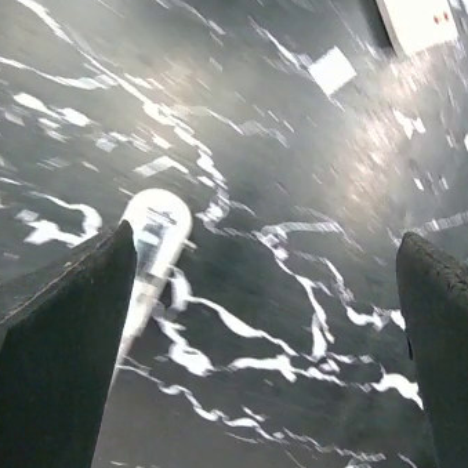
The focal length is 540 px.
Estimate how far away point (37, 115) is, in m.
0.259
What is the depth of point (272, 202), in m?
0.270
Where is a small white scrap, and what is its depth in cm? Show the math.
Position in the image: (332, 69)
Opposite edges: (316, 83), (347, 60)
Apparent size = √((347 − 316)² + (83 − 60)²) = 39 px
Physical size ≈ 1.9 cm
Distance = focal length × physical size / apparent size = 540 × 1.9 / 39 = 26.3 cm
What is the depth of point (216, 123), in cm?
26.6
